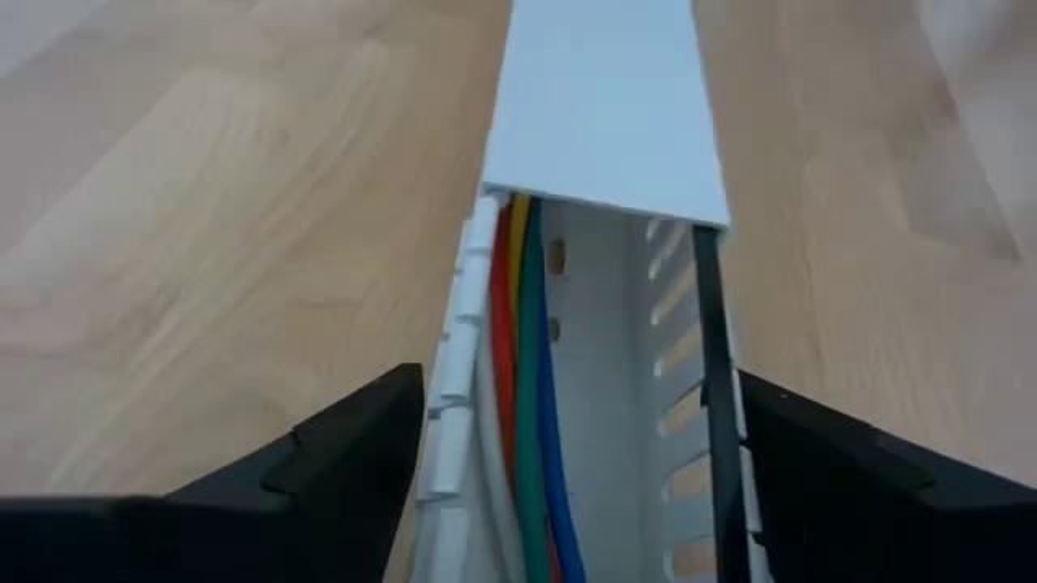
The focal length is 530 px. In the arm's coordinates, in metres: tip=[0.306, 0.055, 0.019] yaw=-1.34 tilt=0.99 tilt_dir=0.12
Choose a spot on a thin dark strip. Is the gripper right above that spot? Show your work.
Thin dark strip: pixel (708, 373)
Where the gripper would land: (553, 421)
Error right in the picture ≈ 0.018 m
Error up in the picture ≈ -0.007 m, after correcting for the viewing angle (in raw pixels, the point is above the landing spot)
Picture right, in the arm's axes = (cos(yaw), sin(yaw)) = (cos(-1.34), sin(-1.34)) = (0.229, -0.973)
Picture up, in the arm's axes = (-sin(yaw), cos(yaw)) = (0.973, 0.229)
Move = error right × picture right + error up × picture up = 0.018 × (0.229, -0.973) + (-0.007) × (0.973, 0.229) = (-0.003, -0.019) m
Goal = tip + move = (0.306, 0.055) + (-0.003, -0.019) = (0.303, 0.036) m
Length of the move = √((-0.003)² + (-0.019)²) = 0.019 m
Lined up (within 0.02 m)? 0.019 < 0.02, so yes
